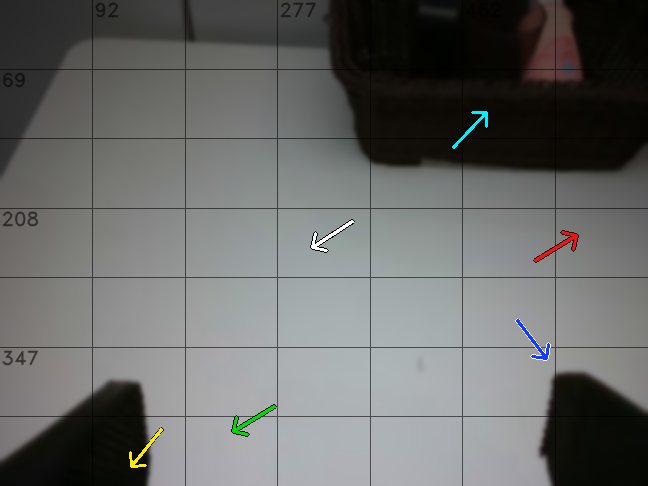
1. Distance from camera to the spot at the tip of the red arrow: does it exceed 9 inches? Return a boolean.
true
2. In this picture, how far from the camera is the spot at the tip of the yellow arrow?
approximately 4.4 inches
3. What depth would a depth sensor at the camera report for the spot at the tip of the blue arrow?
approximately 16.7 inches
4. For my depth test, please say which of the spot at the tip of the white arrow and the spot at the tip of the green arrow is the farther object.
the spot at the tip of the white arrow
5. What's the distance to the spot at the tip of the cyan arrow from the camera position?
approximately 18.7 inches
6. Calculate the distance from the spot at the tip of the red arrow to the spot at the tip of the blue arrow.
approximately 4.8 inches
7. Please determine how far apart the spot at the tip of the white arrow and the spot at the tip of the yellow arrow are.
approximately 14.6 inches
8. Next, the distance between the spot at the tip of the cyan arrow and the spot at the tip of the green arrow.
approximately 11.7 inches
